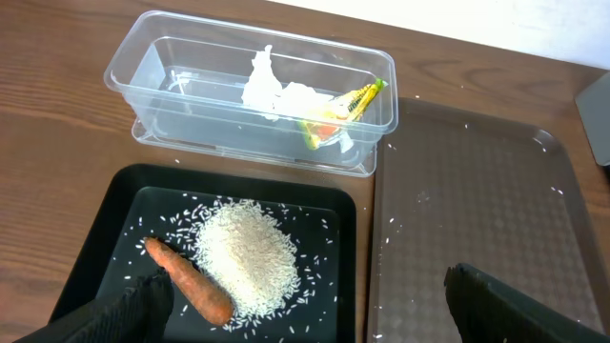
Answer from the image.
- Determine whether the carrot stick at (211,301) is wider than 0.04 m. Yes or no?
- no
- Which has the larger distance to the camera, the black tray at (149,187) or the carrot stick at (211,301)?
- the black tray
